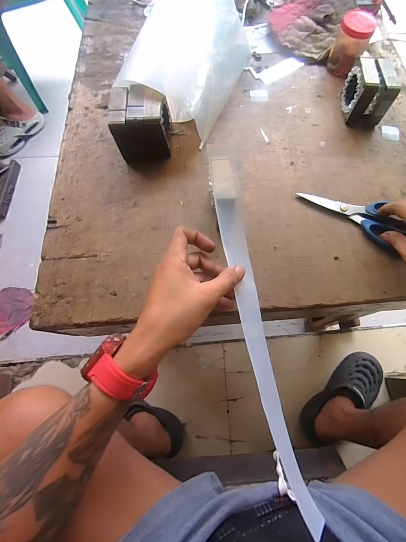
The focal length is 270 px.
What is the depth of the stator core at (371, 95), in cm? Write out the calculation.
Edges: (369, 55), (369, 128)
Real size ~ 12.2 cm
Size in pixels = 128 - 55 = 73 px
Depth = focal length * real size / size in pixels = 270 * 12.2 / 73 = 45.1 cm
